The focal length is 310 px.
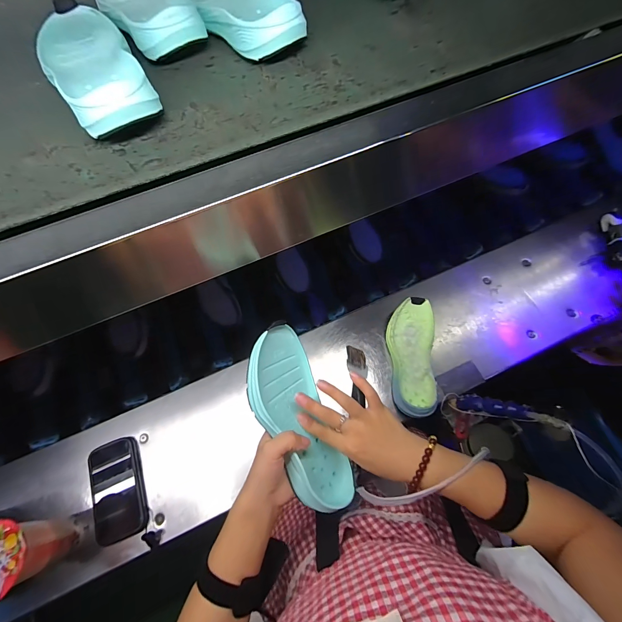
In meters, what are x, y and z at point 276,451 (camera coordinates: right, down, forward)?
(-0.037, 0.153, 0.336)

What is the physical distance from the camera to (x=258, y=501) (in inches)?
13.24

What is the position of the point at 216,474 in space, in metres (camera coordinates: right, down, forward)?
(-0.181, 0.316, 0.594)

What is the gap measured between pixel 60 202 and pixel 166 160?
96mm

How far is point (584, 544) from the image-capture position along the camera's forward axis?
0.27 meters

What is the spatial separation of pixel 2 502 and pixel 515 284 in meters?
1.11

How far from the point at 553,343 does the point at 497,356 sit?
0.411 ft

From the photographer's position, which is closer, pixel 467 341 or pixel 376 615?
pixel 376 615

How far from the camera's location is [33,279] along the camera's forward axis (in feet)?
1.82

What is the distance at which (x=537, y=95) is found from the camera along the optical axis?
715mm

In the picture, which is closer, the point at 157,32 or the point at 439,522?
the point at 157,32

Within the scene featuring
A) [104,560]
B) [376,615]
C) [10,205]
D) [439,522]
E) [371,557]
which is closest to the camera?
[376,615]

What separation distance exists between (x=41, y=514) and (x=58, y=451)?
0.11 metres

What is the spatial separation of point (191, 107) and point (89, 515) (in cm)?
64.8

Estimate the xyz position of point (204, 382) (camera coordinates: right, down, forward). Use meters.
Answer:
(-0.225, 0.150, 0.650)

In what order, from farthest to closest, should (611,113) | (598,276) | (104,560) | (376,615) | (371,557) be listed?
(611,113) → (598,276) → (104,560) → (371,557) → (376,615)

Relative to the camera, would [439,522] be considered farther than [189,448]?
No

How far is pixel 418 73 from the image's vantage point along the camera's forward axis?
0.32 m

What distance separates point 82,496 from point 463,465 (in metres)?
0.62

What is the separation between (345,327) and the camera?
0.65 meters

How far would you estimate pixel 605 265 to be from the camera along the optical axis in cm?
69.0

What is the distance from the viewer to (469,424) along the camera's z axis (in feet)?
2.05

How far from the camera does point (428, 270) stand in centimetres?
77.6
